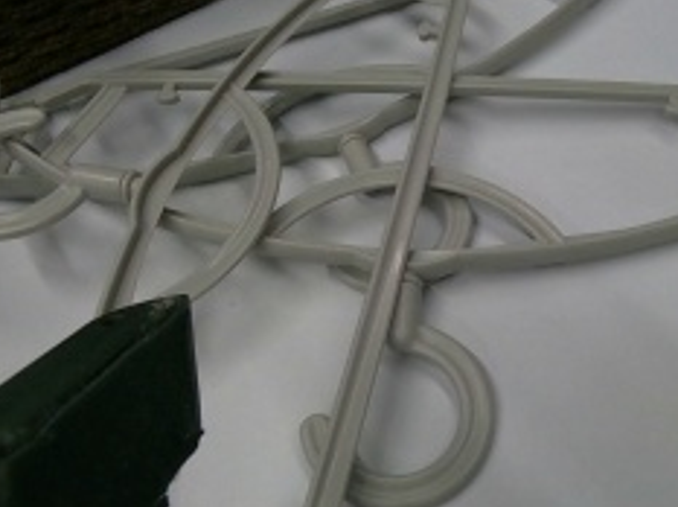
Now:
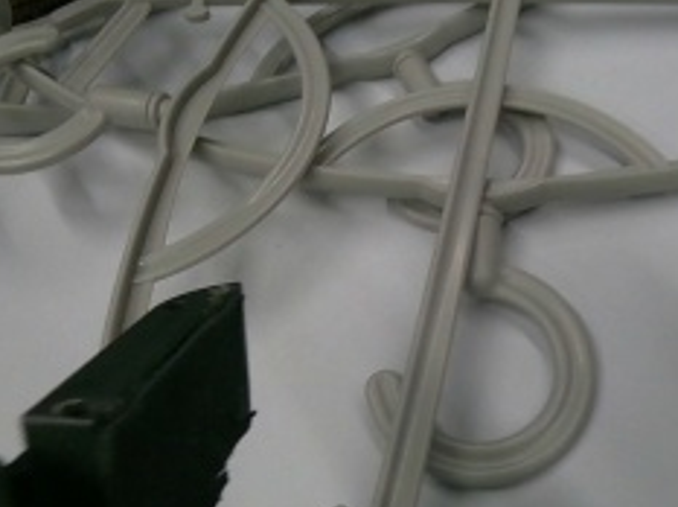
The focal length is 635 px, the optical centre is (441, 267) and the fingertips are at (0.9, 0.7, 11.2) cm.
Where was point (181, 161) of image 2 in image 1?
[150, 229]
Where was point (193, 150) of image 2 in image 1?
[160, 219]
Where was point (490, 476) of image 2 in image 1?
[400, 504]
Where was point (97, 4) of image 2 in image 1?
[78, 86]
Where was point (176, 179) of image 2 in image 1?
[144, 245]
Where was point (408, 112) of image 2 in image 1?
[349, 189]
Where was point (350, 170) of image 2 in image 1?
[296, 241]
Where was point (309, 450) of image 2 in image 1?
[247, 482]
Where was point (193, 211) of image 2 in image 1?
[159, 274]
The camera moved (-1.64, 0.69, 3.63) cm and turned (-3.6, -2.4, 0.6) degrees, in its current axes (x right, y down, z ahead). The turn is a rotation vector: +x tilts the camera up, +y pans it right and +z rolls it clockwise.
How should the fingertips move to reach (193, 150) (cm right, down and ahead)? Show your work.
In image 1: (160, 219)
Lens distortion: small
Corrected for the turn = (160, 219) rotated by (3.6, 2.4, -0.6) degrees = (189, 183)
Parallax in y = 183 - 150 = 33 px
Pixels from centre = 183 - 267 = -84 px
Depth = (focal length * move down - pixels from centre * move ahead) / parallax = (635 * 0.69 - (-84) * 3.63) / 33 = (438.15 - (-304.92)) / 33 = 743.07 / 33 = 22.5 cm
Right of the camera = (x - centre x) * depth / focal length = (193 - 441) * 22.5 / 635 = -8.8 cm
Down from the camera = (y - centre y) * depth / focal length = (150 - 267) * 22.5 / 635 = -4.1 cm
Offset = (right, down, depth) - fingertips = (-8.8, -4.1, 22.5) - (0.9, 0.7, 11.2) = (-9.7, -4.8, 11.3) cm
Between the fingers? no
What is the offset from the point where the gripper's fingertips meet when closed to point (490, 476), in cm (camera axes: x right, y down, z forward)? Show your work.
In image 1: (400, 504)
Lens distortion: small
Corrected for the turn = (400, 504) rotated by (3.6, 2.4, -0.6) degrees = (429, 459)
Parallax in x = 429 - 490 = -61 px
Pixels from centre = 429 - 441 = -12 px
Depth = (focal length * move right - pixels from centre * move ahead) / parallax = (635 * (-1.64) - (-12) * 3.63) / (-61) = (-1041.4 - (-43.56)) / (-61) = -997.84 / (-61) = 16.4 cm
Right of the camera = (x - centre x) * depth / focal length = (490 - 441) * 16.4 / 635 = 1.3 cm
Down from the camera = (y - centre y) * depth / focal length = (476 - 267) * 16.4 / 635 = 5.4 cm
Offset = (right, down, depth) - fingertips = (1.3, 5.4, 16.4) - (0.9, 0.7, 11.2) = (0.4, 4.7, 5.2) cm
Between the fingers? no
